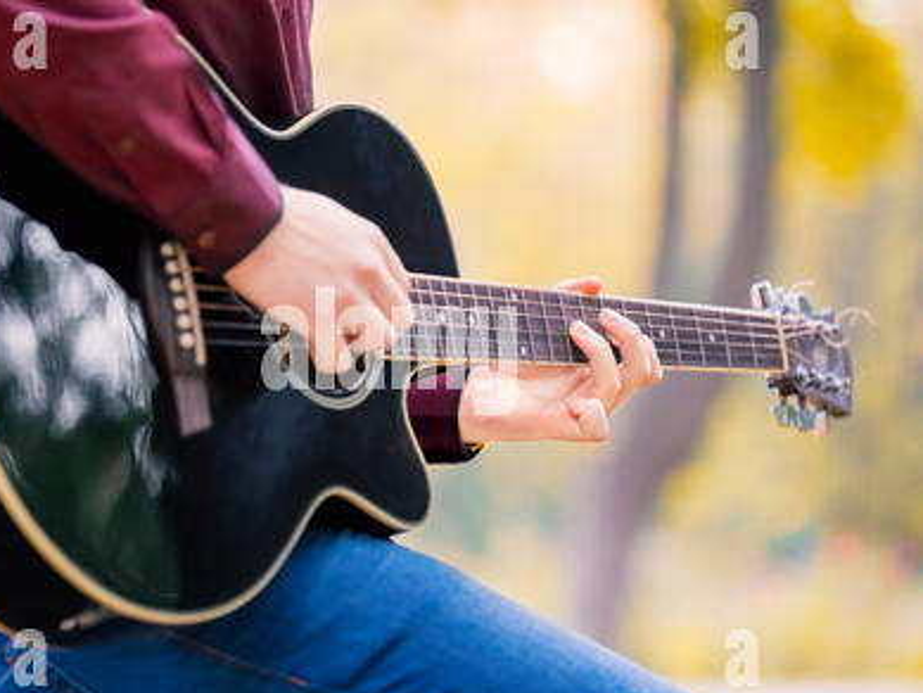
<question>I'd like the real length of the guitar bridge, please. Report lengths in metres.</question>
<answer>0.16</answer>
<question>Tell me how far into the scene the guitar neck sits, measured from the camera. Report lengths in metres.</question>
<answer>1.91</answer>
